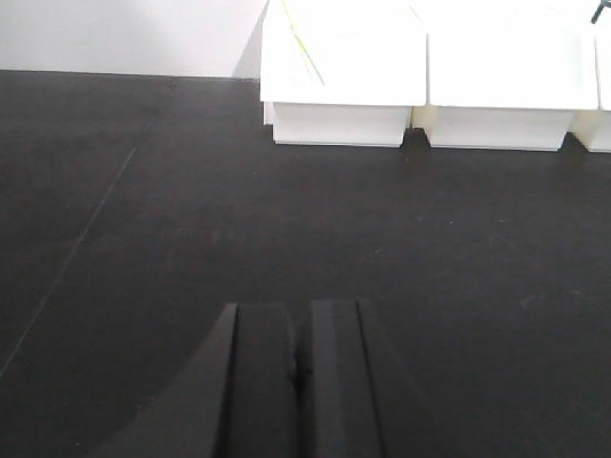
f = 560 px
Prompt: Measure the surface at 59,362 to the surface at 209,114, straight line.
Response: Around 14.7 inches.

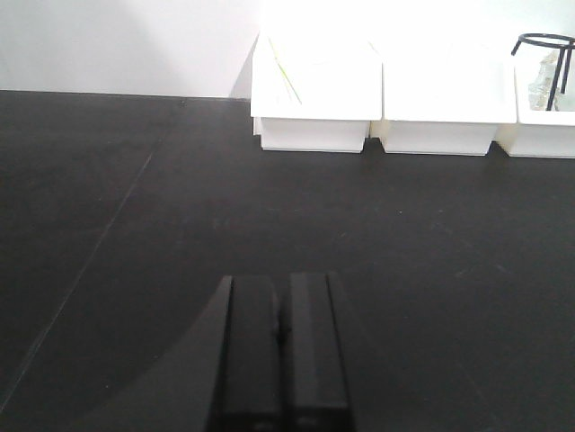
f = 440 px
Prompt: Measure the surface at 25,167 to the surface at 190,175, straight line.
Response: Around 7.5 inches.

